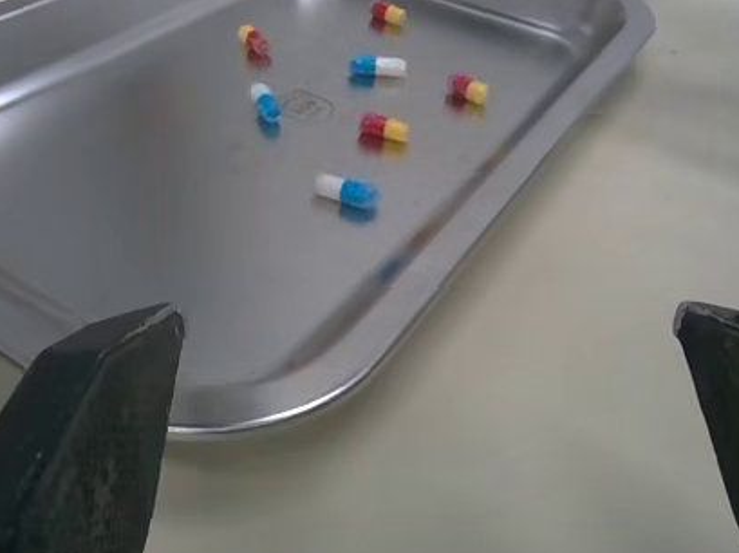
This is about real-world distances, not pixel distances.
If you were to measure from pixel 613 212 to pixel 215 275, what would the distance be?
13.4cm

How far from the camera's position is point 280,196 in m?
0.233

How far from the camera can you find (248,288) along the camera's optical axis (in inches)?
7.93

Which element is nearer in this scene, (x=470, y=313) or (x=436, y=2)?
(x=470, y=313)

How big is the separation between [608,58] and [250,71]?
14.3 centimetres

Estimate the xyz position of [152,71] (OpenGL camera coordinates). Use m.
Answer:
(-0.088, 0.083, -0.286)

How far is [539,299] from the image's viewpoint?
0.207 meters

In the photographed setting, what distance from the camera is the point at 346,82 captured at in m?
0.293

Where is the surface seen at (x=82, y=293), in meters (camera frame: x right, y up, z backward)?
(-0.078, -0.005, -0.193)

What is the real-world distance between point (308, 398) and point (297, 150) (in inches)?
5.13

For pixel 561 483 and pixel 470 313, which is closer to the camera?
pixel 561 483

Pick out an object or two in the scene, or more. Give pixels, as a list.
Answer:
- tray (64,168)

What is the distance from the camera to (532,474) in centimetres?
16.4

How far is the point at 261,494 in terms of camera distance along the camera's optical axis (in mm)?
155

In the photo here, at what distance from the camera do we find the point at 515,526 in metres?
0.154

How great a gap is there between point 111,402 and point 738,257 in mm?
213

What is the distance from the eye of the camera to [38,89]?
0.269 m

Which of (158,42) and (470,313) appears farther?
(158,42)
